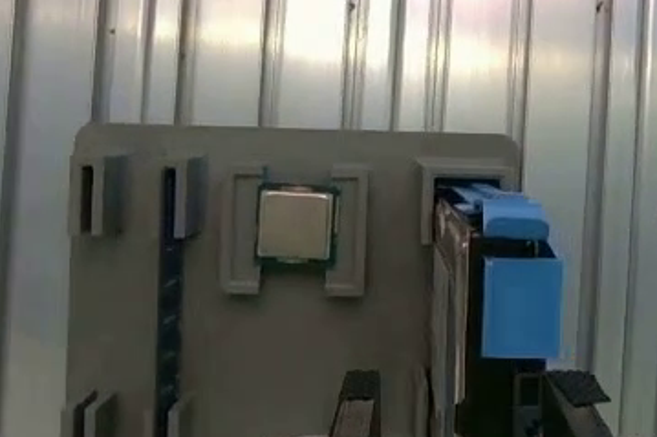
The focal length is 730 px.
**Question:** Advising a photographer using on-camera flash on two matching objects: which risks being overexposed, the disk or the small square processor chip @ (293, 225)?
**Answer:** The disk

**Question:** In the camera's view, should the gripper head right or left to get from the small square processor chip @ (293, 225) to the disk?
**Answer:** Right

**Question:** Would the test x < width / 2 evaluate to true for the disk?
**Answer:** No

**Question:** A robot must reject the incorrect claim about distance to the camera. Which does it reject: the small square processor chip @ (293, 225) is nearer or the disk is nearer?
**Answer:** The small square processor chip is nearer

